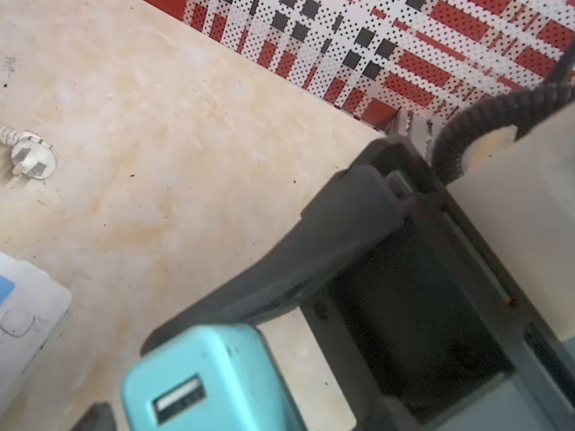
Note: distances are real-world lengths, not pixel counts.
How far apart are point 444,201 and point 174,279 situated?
0.241 m

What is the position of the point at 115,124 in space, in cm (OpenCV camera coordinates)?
(-16.5, -8.2, 39.0)

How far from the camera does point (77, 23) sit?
0.444 m

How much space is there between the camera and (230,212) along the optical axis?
0.390 meters

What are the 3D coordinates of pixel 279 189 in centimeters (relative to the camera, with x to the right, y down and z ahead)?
(-1.0, -2.6, 43.3)

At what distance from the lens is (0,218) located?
0.978 ft

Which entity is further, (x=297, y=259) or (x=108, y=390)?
(x=108, y=390)

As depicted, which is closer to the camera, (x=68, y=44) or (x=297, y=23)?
(x=68, y=44)

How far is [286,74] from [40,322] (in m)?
0.471

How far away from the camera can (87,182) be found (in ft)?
1.129

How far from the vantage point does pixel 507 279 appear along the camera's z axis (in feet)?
0.444

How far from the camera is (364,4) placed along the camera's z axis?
52.9 cm

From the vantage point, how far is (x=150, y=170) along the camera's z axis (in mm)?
378

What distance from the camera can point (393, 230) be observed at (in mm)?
132

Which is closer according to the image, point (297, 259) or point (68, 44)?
point (297, 259)

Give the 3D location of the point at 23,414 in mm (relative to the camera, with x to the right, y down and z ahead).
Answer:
(-157, 110, 246)

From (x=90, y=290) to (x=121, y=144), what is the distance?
0.139 metres

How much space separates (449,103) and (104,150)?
0.450 metres

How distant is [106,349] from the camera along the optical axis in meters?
0.285

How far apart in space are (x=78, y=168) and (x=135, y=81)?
12.7cm

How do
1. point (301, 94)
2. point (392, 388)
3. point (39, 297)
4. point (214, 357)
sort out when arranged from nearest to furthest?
point (214, 357) → point (392, 388) → point (39, 297) → point (301, 94)

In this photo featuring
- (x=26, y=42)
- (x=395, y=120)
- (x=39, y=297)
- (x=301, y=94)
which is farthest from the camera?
(x=395, y=120)
